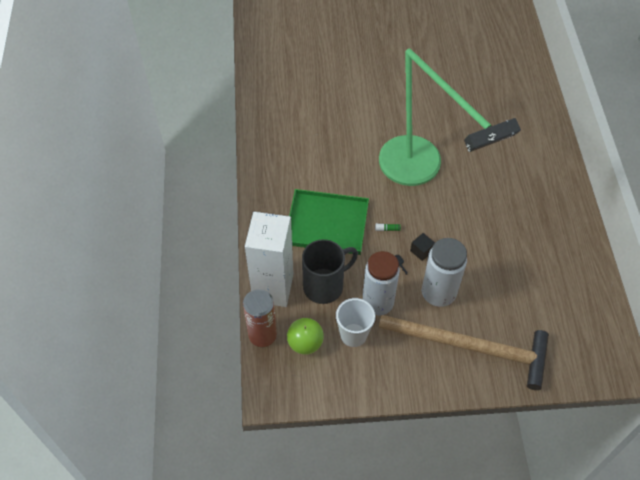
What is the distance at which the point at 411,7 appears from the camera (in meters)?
1.981

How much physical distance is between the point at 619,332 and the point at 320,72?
34.40 inches

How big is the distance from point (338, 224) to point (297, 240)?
92 mm

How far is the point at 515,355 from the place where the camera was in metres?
1.451

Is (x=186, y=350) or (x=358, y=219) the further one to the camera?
(x=186, y=350)

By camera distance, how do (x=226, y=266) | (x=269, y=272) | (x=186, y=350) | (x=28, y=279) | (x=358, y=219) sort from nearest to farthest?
(x=28, y=279) → (x=269, y=272) → (x=358, y=219) → (x=186, y=350) → (x=226, y=266)

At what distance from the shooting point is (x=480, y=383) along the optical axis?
1.447m

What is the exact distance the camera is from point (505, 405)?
4.673ft

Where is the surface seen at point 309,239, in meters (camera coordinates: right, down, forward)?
(-0.021, -0.001, 1.609)

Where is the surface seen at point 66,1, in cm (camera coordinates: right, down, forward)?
(-51.8, -48.7, 163.1)

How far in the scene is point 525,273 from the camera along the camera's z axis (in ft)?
5.154

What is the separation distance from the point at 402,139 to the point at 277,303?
0.475 meters

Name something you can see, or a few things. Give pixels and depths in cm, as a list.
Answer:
- mug (323, 263): 155.2 cm
- jar (444, 272): 142.1 cm

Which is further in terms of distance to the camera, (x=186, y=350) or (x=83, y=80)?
(x=186, y=350)

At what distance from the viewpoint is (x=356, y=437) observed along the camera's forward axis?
2.327m

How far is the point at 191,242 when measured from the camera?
2687 millimetres

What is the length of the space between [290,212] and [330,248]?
0.551 ft

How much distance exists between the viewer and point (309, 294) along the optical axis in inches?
59.85
